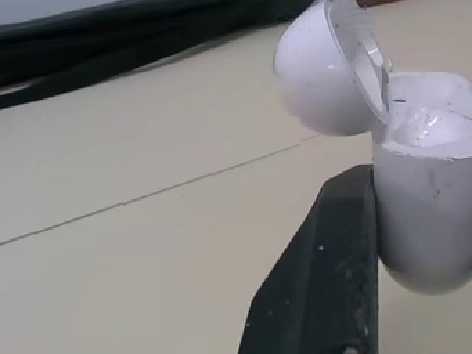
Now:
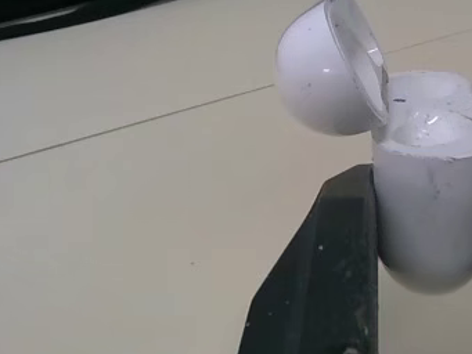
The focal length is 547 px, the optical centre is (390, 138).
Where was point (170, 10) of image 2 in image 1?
[131, 84]
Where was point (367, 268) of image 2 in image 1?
on the gripper
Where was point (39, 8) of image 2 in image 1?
out of view
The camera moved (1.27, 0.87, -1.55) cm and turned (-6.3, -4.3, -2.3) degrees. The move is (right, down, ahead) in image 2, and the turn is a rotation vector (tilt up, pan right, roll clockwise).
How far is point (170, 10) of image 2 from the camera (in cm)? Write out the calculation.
In image 1: (131, 84)
Lens distortion: small
Without the rotation = (131, 84) rotated by (6.3, 4.3, 2.3) degrees = (179, 16)
Shift in x = 179 − 170 = 9 px, too small to triangulate
Depth by eye ≈ 45.1 cm
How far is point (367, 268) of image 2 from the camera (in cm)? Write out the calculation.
In image 1: it moves with the camera, so can't triangulate
Depth by eye ≈ 6.7 cm
